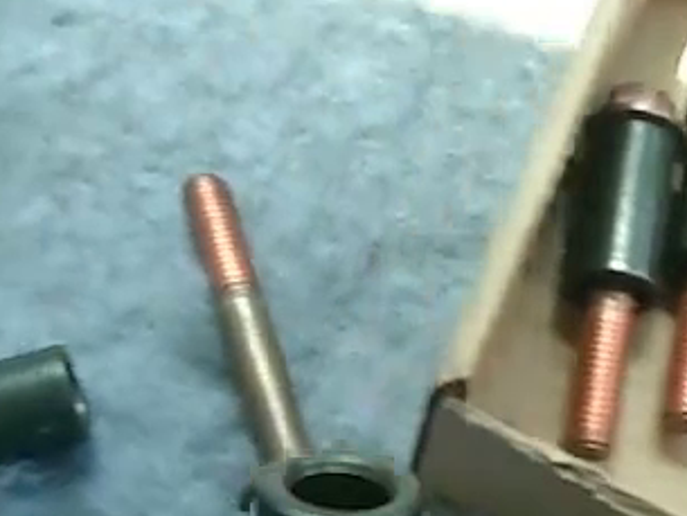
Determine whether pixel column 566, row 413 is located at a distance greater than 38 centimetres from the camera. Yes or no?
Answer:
no
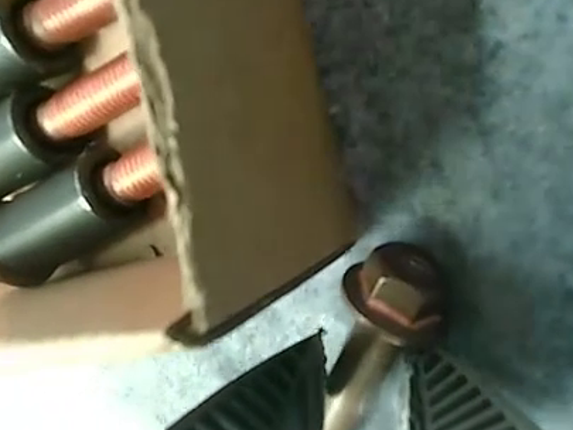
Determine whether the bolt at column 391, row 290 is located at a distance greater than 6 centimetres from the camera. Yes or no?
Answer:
yes
